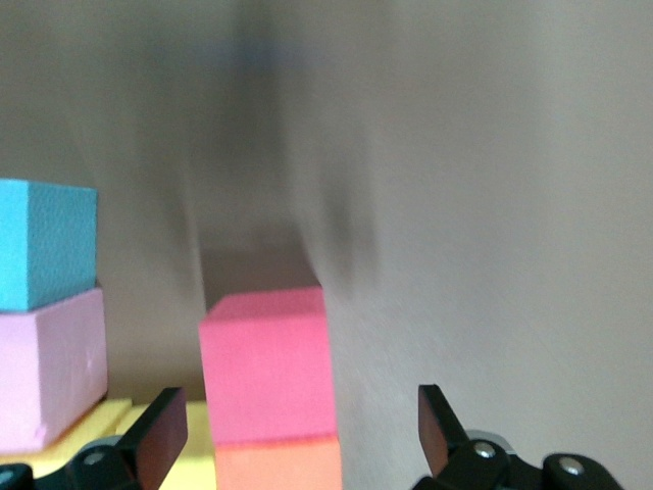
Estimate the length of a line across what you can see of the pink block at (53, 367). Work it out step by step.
Physical span ~ 6.6 cm
Opposite edges: (53, 304), (53, 439)
Apparent span = 439 - 304 = 135 px
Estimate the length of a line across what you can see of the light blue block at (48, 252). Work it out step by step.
Physical span ~ 5.8 cm
Opposite edges: (48, 184), (48, 303)
Apparent span = 303 - 184 = 119 px
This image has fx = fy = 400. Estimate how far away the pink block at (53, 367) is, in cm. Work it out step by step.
Distance from the camera = focal length * physical span / apparent span = 400 * 6.6 / 135 = 19.6 cm
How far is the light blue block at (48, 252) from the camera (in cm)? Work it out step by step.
Distance from the camera = focal length * physical span / apparent span = 400 * 5.8 / 119 = 19.5 cm
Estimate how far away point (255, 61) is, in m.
0.230
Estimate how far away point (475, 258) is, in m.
0.245
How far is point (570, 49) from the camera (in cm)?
23.9
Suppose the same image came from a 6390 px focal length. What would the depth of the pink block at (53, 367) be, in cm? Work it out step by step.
Distance from the camera = focal length * physical span / apparent span = 6390 * 6.6 / 135 = 312.4 cm
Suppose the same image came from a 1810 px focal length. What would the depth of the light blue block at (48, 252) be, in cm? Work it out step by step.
Distance from the camera = focal length * physical span / apparent span = 1810 * 5.8 / 119 = 88.2 cm
